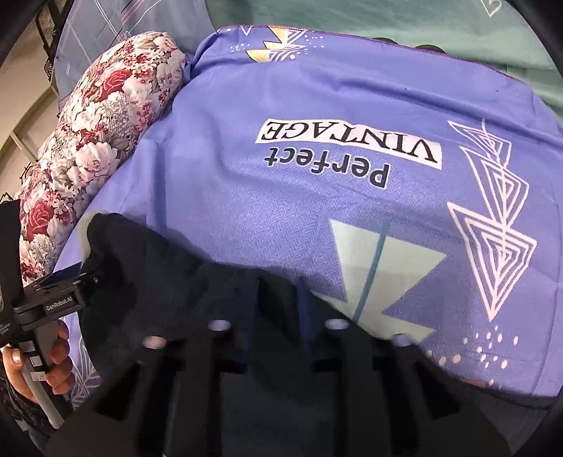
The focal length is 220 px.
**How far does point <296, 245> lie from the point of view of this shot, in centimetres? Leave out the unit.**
14.9

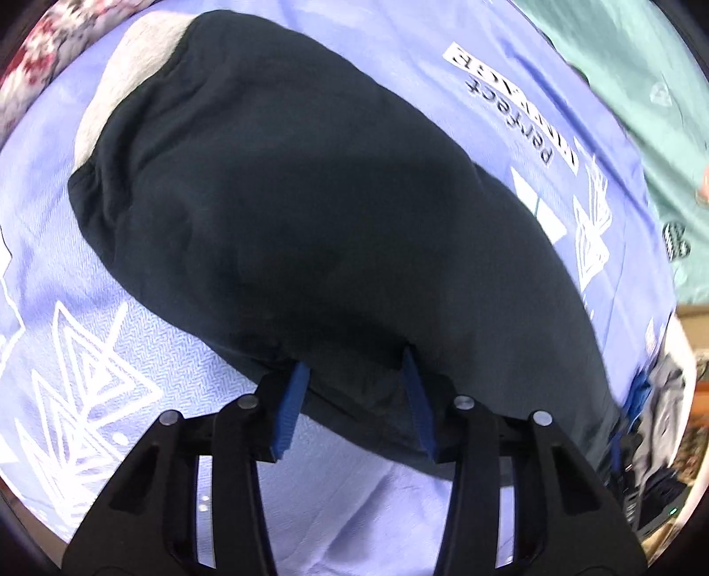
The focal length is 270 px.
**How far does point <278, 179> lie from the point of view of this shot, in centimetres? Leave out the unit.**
10.8

